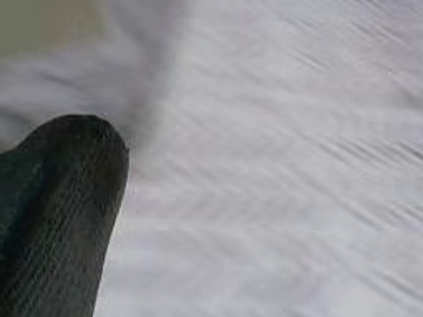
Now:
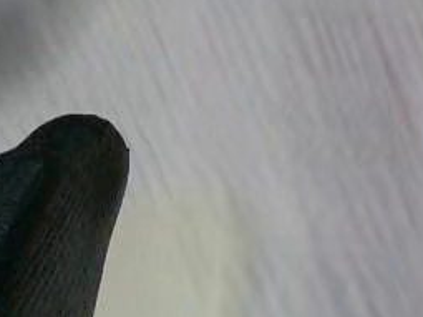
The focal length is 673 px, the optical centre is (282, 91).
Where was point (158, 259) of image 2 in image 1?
out of view
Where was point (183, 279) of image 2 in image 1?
out of view
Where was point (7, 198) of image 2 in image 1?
on the gripper
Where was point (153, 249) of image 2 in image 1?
out of view
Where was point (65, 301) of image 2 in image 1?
on the gripper
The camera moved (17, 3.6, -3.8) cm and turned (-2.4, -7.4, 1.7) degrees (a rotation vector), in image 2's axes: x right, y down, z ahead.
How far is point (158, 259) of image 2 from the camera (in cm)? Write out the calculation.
Match in image 1: out of view, so can't triangulate
Estimated depth: about 42.5 cm
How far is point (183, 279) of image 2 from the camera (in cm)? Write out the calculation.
Match in image 1: out of view, so can't triangulate
Estimated depth: about 41.5 cm
